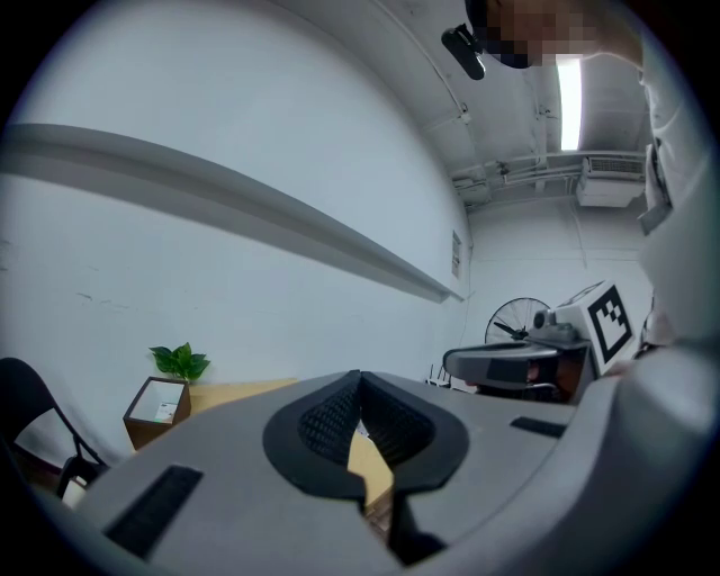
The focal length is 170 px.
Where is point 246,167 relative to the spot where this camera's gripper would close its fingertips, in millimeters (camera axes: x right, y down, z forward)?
(-400, -476, 343)

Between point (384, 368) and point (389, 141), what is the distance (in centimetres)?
182.1

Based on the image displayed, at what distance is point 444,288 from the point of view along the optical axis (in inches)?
75.21

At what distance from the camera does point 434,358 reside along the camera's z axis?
2.100m

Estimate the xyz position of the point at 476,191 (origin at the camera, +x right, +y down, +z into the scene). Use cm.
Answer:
(220.5, -182.6, 259.0)

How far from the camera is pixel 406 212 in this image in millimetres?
1199

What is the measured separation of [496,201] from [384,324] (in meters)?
3.649

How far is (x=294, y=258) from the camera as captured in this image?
775mm

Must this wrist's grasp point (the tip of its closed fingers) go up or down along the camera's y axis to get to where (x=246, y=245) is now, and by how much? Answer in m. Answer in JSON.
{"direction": "up", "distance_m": 0.229}

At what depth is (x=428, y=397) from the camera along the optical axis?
71 millimetres

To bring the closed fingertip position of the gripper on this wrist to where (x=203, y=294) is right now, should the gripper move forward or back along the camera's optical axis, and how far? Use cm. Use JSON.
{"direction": "forward", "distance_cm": 39.4}

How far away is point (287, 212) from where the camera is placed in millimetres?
707

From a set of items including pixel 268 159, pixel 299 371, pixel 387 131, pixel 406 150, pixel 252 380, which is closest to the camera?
pixel 268 159

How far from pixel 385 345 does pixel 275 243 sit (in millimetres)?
1055

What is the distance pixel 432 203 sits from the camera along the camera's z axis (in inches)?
63.33

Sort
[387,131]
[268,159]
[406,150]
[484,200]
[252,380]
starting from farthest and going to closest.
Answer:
1. [484,200]
2. [406,150]
3. [387,131]
4. [252,380]
5. [268,159]

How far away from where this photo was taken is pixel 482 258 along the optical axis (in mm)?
2749

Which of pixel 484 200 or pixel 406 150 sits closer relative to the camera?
pixel 406 150

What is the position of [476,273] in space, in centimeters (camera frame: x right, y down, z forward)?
(212.5, -26.0, 274.0)

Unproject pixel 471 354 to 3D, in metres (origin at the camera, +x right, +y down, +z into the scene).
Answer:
(0.109, 0.065, 0.142)

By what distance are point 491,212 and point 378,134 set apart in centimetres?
317.7

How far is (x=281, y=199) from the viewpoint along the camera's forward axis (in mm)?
608

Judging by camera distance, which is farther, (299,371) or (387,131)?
(387,131)

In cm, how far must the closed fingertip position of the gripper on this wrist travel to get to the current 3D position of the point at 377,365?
124.4

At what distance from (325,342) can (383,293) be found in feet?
1.877

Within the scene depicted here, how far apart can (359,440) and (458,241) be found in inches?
106.78

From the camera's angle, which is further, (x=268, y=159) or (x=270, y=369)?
(x=270, y=369)
